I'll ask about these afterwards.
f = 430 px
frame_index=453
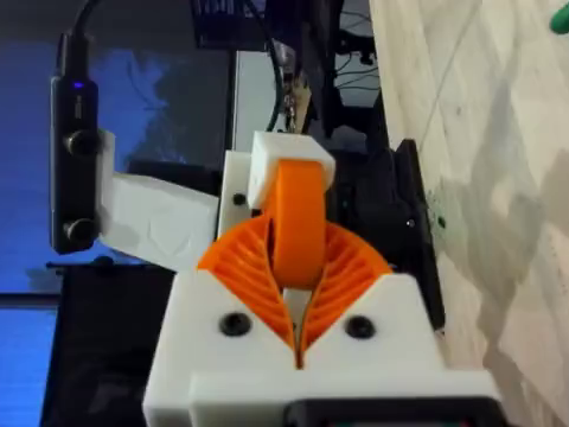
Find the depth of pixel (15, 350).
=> About 2.1 m.
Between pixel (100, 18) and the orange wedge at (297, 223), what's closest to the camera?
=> The orange wedge at (297, 223).
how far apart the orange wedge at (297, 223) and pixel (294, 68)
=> About 2.4 m.
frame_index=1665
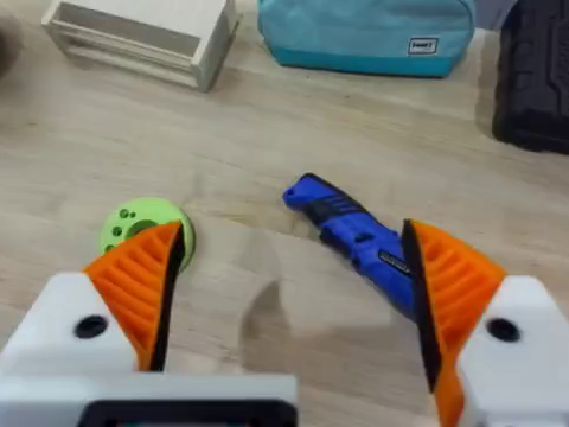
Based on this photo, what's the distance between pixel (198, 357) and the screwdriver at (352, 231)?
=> About 0.2 m.
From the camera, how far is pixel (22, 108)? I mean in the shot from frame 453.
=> About 2.5 m.
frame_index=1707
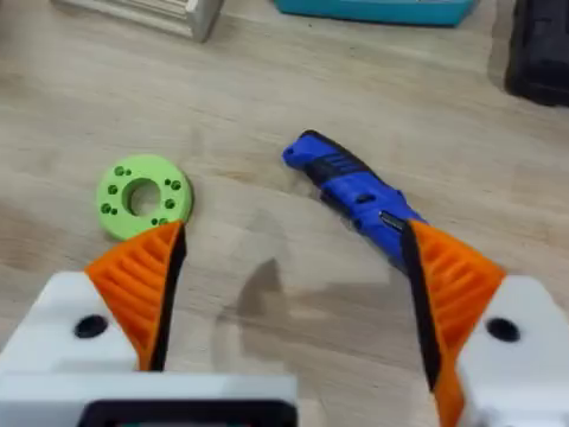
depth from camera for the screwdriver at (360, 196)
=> About 0.4 m.
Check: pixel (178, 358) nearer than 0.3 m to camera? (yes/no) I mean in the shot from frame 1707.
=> No.
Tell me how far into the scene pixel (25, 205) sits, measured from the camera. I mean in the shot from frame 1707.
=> About 0.4 m.
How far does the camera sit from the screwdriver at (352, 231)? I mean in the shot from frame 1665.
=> About 0.4 m.
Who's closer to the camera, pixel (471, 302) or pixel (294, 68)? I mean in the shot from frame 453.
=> Pixel (471, 302).
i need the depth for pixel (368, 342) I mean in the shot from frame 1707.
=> About 0.4 m.
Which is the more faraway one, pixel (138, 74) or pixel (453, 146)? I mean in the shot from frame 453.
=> Pixel (138, 74).
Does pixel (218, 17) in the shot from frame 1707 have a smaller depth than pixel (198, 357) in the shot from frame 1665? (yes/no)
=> No.
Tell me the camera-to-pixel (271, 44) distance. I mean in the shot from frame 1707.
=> About 0.5 m.
